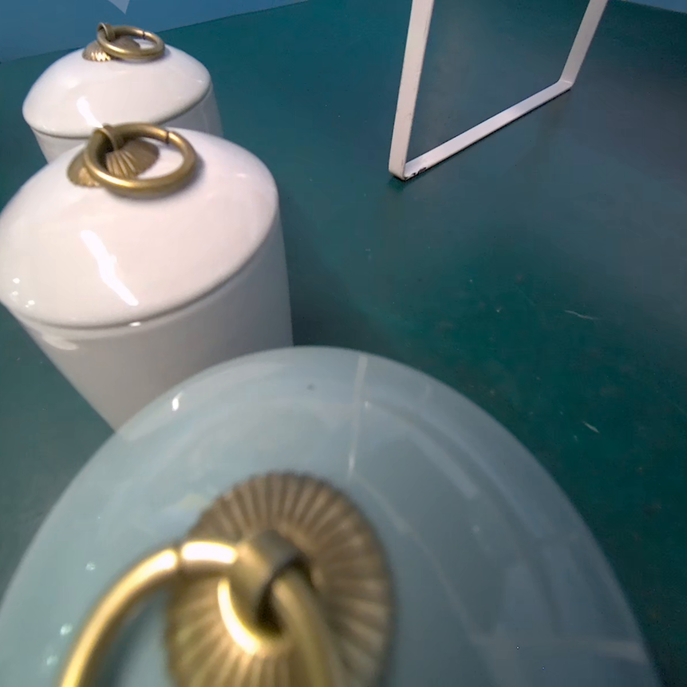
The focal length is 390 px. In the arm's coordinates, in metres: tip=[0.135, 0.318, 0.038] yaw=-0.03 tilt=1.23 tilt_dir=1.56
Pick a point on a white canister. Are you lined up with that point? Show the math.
White canister: pixel (129, 77)
Spot straight below the gripper: (300, 578)
Offset right in the picture ≈ -0.062 m
Offset up in the picture ≈ 0.136 m
Picture right, in the arm's axes = (cos(yaw), sin(yaw)) = (cos(-0.03), sin(-0.03)) = (1.000, -0.030)
Picture up, in the arm's axes = (-sin(yaw), cos(yaw)) = (0.030, 1.000)
Move = offset right · picture right + offset up · picture up = -0.062 · (1.000, -0.030) + 0.136 · (0.030, 1.000) = (-0.058, 0.138) m
Target = tip + move = (0.135, 0.318) + (-0.058, 0.138) = (0.077, 0.456) m
Length of the move = √((-0.058)² + 0.138²) = 0.150 m
Lined up (within 0.02 m)? 0.150 ≥ 0.02, so no
